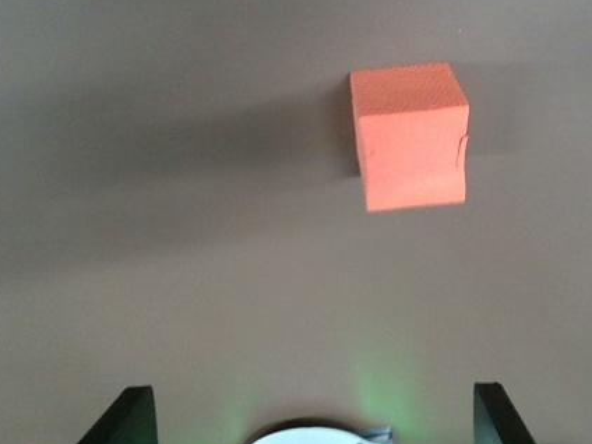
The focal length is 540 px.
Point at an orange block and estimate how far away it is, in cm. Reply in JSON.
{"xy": [411, 109], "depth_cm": 29.8}
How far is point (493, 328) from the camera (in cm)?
48.4
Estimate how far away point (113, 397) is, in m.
0.506
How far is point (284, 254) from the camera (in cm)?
41.8
